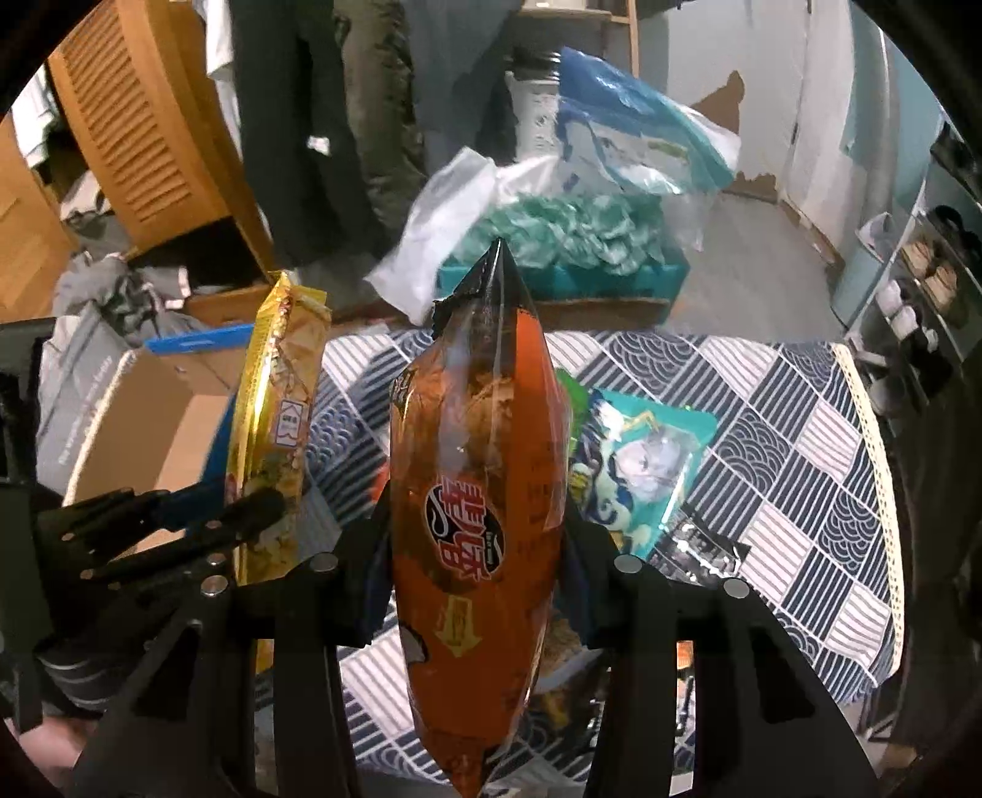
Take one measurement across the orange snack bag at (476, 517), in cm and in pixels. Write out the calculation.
Actual span ≈ 4.4 cm
Opposite edges: (391, 515), (563, 520)
Span in pixels = √((563 − 391)² + (520 − 515)²) = 172 px
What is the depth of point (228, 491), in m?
0.157
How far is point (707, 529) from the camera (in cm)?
24.1
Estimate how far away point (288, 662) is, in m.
0.049
